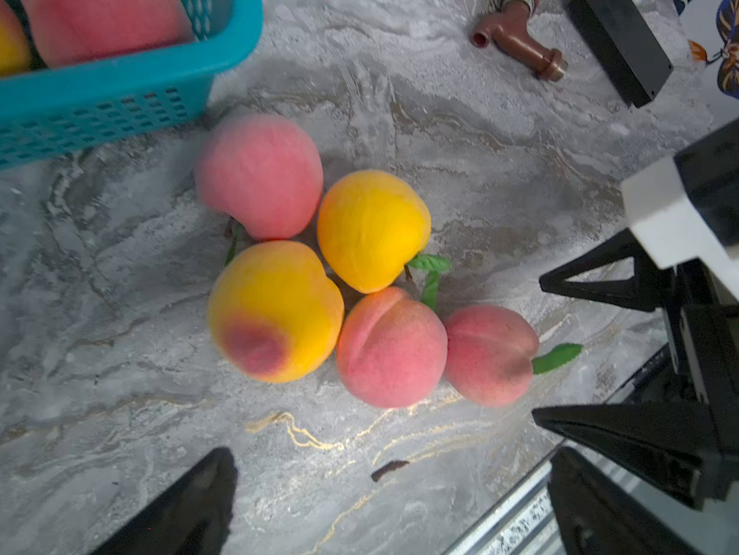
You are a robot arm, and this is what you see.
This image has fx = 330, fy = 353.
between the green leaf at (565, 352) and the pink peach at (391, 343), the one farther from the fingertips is the green leaf.
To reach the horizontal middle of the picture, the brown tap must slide left.
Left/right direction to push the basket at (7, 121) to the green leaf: right.
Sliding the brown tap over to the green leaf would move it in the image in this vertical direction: down.
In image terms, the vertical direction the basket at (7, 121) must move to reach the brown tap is up.
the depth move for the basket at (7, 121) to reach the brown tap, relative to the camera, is farther
